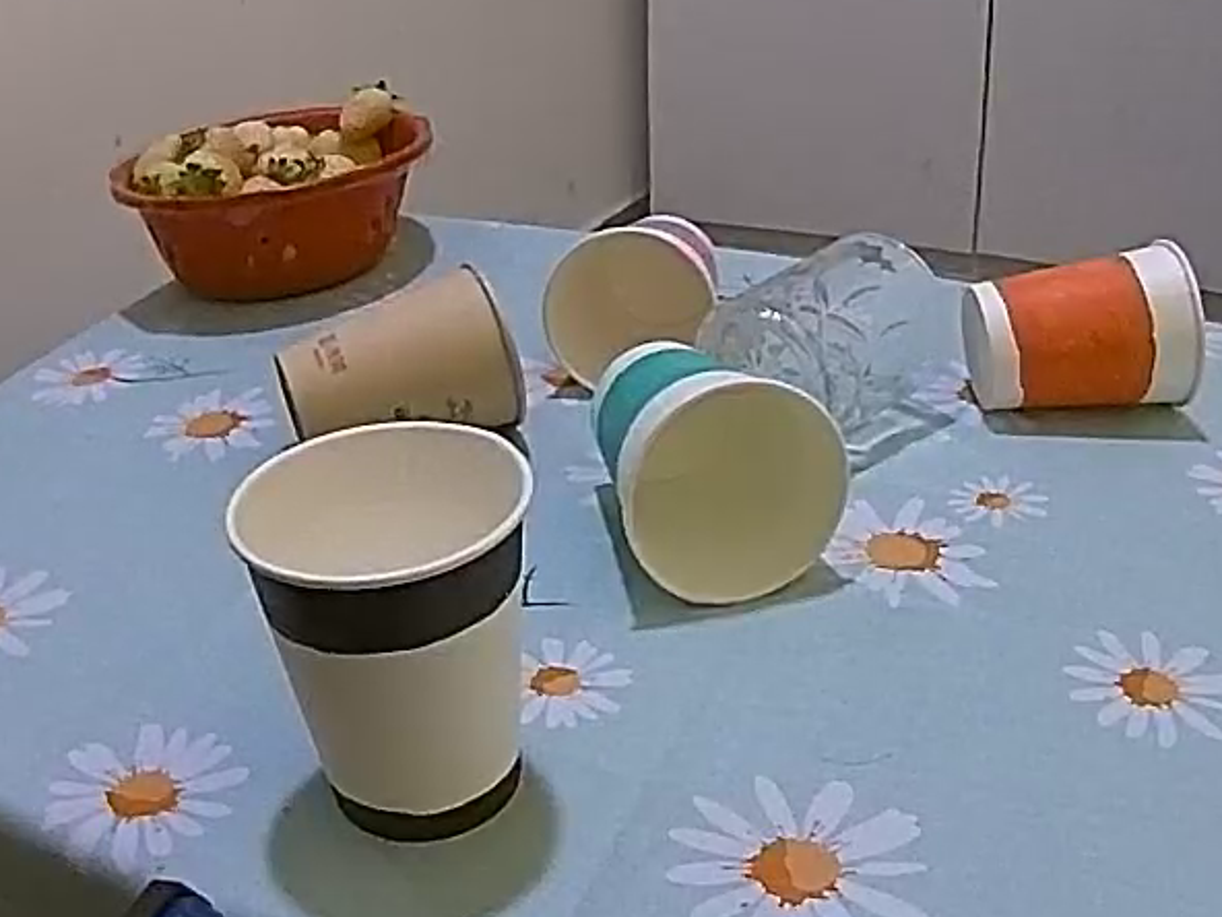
[request] Which would a vertical shutter slit moving right-to-left across the frame expose first, the orange cup located at (1105, 327) or the black-banded white cup located at (415, 513)?
[reply] the orange cup
[request] If the two objects switched spots, which would shift left in the camera's view, the black-banded white cup located at (415, 513) or the orange cup located at (1105, 327)?
[reply] the orange cup
[request] If objects in the photo were listed from top to bottom, which of the black-banded white cup located at (415, 513) or the orange cup located at (1105, 327) would come earlier?
[reply] the orange cup
[request] Using the usual image convention with the origin at the top-left corner, which has a greater row index: the orange cup located at (1105, 327) or the black-banded white cup located at (415, 513)?
[reply] the black-banded white cup
